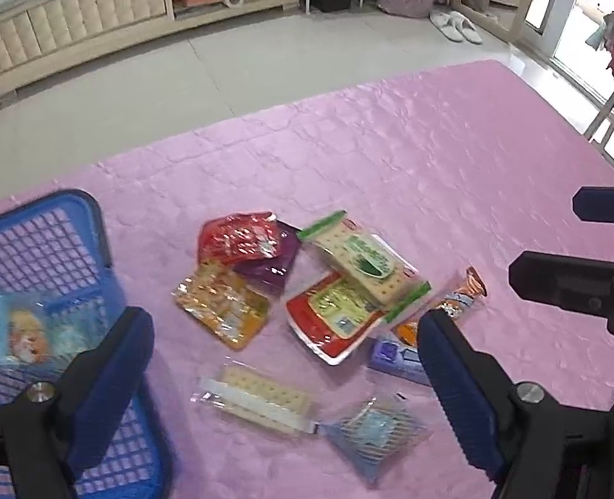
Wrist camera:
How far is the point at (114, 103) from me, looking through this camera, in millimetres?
1187mm.
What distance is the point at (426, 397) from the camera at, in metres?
0.344m.
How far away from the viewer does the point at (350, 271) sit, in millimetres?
386mm.
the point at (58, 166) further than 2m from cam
No.
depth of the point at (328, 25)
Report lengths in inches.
59.9in.
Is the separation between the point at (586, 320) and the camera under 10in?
No.
